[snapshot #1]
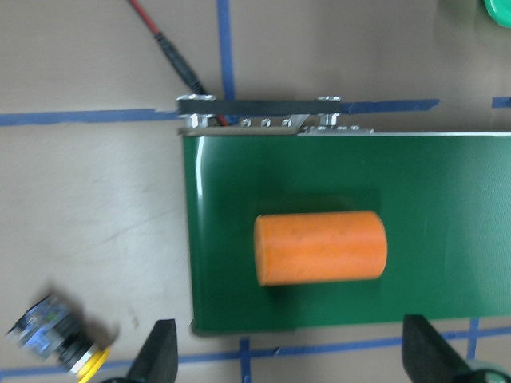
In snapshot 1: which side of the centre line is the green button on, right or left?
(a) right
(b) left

(a) right

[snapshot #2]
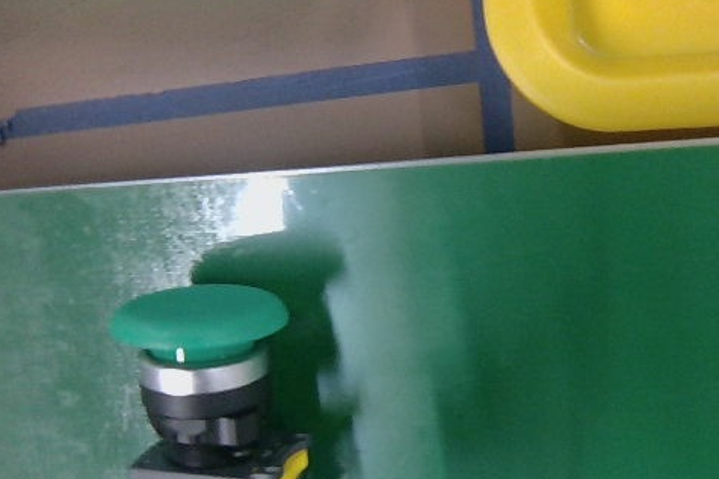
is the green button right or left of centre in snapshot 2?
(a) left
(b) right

(a) left

